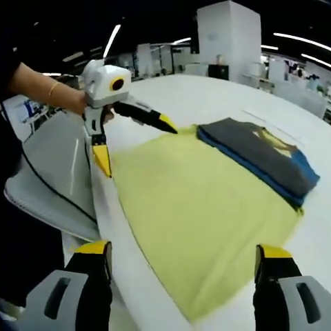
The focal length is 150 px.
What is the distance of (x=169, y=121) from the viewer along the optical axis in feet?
0.919

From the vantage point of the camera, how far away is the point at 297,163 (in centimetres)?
23.8

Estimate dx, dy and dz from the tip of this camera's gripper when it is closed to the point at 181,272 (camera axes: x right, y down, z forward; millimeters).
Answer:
(-8, 63, 20)

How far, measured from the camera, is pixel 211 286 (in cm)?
12.0

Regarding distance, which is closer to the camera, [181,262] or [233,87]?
[181,262]

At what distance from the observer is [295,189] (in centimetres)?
18.5

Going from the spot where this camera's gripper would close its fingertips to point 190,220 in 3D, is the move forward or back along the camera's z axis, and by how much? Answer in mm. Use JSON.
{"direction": "forward", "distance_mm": 76}

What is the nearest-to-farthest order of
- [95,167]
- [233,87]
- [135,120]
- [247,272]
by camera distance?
1. [247,272]
2. [135,120]
3. [95,167]
4. [233,87]

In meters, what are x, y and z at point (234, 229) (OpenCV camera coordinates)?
(0.095, 0.088, 0.172)

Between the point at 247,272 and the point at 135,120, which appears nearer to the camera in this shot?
the point at 247,272

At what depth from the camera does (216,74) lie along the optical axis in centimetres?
234.3

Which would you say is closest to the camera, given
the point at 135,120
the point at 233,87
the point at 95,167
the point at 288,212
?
the point at 288,212

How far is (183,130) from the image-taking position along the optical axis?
0.382 metres

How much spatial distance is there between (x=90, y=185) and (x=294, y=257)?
414mm

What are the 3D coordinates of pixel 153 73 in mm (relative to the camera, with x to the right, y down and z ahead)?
(-600, -3704, 5040)

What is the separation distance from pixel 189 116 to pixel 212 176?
0.967 ft

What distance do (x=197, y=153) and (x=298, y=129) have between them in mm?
449

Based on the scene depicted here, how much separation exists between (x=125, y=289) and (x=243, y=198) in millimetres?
221

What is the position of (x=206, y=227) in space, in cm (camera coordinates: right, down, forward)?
(5.6, 8.6, 18.3)

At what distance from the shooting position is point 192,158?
300 millimetres

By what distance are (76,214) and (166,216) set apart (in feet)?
0.511

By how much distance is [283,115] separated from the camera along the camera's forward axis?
1.541 ft

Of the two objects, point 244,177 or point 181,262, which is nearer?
point 181,262

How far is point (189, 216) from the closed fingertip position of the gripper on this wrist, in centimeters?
8.2

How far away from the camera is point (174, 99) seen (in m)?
0.678

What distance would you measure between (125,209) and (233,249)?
173mm

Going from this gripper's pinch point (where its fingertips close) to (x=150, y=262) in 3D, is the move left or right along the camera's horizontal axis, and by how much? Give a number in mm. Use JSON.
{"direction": "left", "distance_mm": 47}
